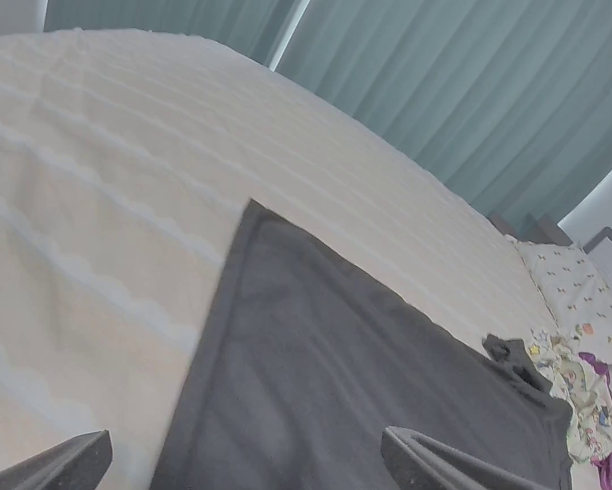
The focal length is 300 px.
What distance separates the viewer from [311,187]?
1.368 feet

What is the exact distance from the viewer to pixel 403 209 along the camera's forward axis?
59.8cm

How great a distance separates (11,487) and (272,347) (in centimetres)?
15.8

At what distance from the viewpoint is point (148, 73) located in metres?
0.45

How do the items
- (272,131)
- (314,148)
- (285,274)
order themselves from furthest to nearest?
1. (314,148)
2. (272,131)
3. (285,274)

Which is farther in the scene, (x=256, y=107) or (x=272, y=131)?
(x=256, y=107)

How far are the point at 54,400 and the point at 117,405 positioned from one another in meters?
0.03

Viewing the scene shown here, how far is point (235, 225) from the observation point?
26.1cm

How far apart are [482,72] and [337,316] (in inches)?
62.78

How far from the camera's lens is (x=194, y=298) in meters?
0.18

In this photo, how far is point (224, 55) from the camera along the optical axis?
0.91 meters

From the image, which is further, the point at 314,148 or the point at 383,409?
the point at 314,148

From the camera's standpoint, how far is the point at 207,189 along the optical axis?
27.9 cm

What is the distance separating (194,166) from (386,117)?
1.39m

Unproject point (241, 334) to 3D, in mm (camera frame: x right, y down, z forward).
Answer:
(-40, 56, 176)

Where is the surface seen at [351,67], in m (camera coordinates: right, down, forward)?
(0.240, -0.850, 1.352)

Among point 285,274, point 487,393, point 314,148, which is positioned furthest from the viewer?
point 314,148

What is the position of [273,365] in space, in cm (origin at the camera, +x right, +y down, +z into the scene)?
(-1.9, 7.4, 17.3)

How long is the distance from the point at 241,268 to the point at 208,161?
0.546 feet

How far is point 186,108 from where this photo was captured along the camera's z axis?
15.90 inches

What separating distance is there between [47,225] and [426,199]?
2.736 feet

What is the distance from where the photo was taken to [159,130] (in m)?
0.32
